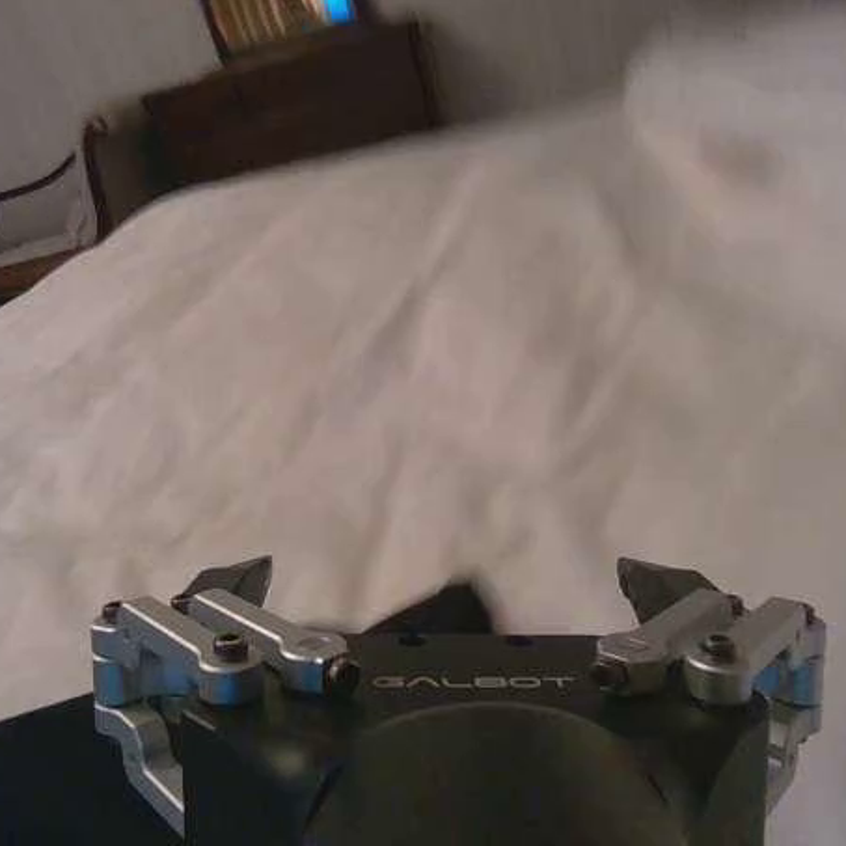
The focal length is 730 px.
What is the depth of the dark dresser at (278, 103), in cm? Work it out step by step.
Physical span ≈ 113.8 cm
Endpoints: (153, 135), (426, 67)
Span in the image = sqrt((426 - 153)^2 + (135 - 67)^2) = 281 px
Depth = focal length * physical span / span in the image = 730 * 113.8 / 281 = 295.6 cm
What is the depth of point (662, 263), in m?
0.574
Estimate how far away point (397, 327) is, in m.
0.593
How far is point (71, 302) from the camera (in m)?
0.990
